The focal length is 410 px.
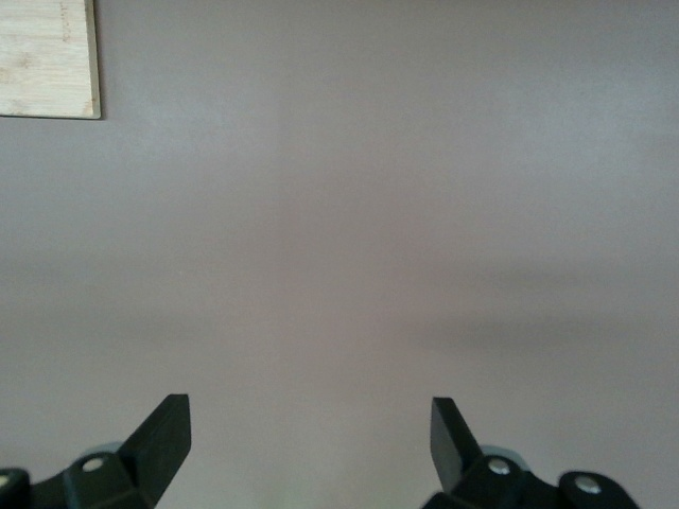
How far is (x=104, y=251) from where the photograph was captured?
57.1 cm

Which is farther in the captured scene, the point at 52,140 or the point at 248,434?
the point at 248,434

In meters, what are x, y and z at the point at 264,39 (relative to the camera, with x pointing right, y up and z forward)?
(-0.098, 0.273, 0.513)

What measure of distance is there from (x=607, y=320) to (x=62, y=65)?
2.627 feet

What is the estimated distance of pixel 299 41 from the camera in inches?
20.18

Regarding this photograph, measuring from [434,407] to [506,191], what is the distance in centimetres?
45.7

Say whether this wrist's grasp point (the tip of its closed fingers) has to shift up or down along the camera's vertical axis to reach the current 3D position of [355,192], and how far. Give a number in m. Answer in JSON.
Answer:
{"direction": "up", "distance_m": 0.145}

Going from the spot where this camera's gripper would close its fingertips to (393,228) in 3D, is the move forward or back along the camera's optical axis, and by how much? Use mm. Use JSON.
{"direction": "forward", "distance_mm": 392}

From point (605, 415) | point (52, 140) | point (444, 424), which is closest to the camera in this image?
point (444, 424)

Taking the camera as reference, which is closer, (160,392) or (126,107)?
(126,107)

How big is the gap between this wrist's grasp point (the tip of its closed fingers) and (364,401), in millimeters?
471

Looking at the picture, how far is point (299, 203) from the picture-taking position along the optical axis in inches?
21.73

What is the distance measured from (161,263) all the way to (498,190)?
47.1 cm

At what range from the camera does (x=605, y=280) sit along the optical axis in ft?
1.847

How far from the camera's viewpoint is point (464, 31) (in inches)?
19.92

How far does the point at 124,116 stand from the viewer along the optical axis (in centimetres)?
53.5

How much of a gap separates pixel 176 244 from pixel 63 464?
16.10 inches

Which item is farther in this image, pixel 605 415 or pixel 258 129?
pixel 605 415

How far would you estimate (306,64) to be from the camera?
51.8 centimetres

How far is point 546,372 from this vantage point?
1.939ft

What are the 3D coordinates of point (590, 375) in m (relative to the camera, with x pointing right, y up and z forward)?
(0.360, -0.174, 0.591)

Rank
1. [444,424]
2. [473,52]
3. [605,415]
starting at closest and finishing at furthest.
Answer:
[444,424]
[473,52]
[605,415]

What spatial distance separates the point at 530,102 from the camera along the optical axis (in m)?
0.521

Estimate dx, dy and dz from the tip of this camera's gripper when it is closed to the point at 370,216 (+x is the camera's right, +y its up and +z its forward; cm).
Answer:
(4.9, 11.3, 39.0)

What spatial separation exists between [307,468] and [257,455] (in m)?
0.079

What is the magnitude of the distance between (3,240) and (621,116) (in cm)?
84.9

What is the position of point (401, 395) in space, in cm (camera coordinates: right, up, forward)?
(8.7, -20.5, 60.3)
